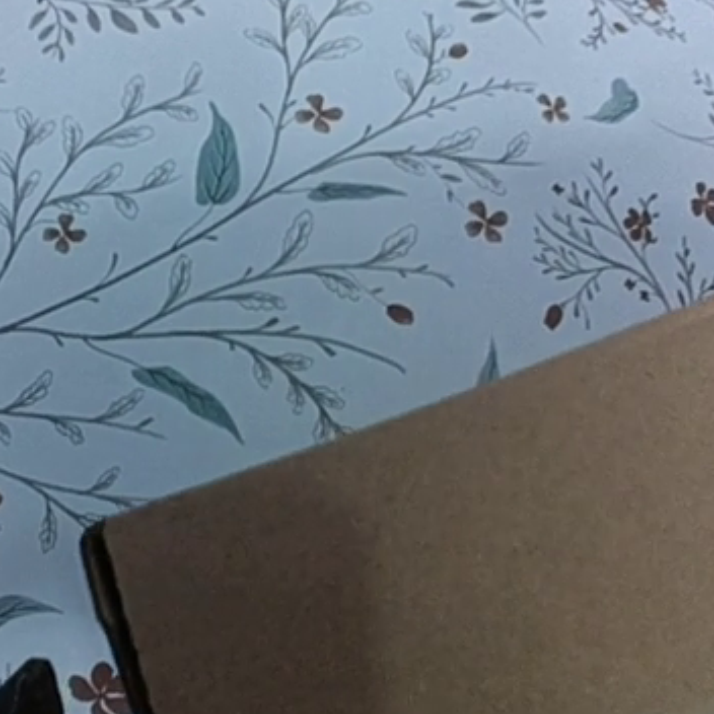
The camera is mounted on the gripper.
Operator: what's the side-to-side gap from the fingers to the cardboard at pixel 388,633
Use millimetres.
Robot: Right: 11 millimeters
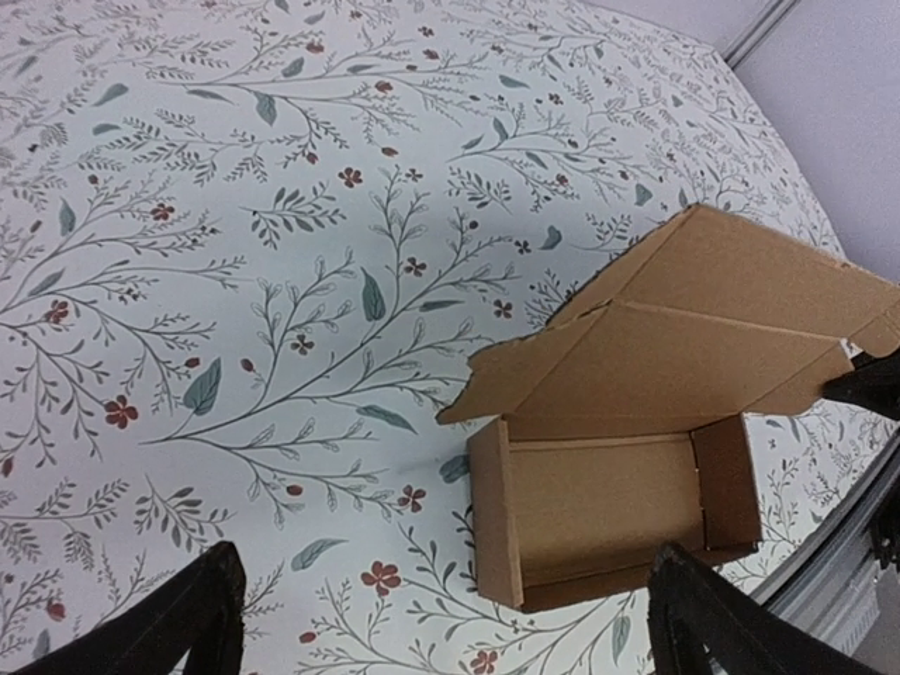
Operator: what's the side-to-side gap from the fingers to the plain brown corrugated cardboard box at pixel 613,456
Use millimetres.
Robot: Right: 107 millimeters
